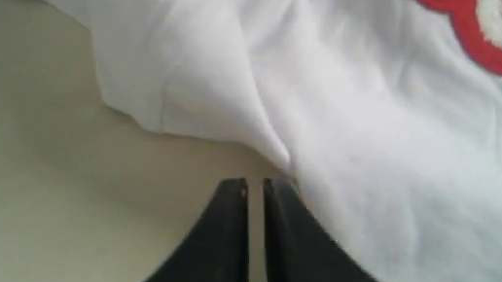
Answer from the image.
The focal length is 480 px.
What's the image-vertical offset of the white T-shirt @ (367, 39) from the gripper's line in the wrist camera? Use metres. Just the number. Use signs: + is up.
0.02
sideways offset the white T-shirt @ (367, 39) vs gripper
Use metres. Just the number. Count right as positive.
0.05
From this vantage point, how far off is the white T-shirt @ (367, 39)? Use metres. Just the number.
0.20
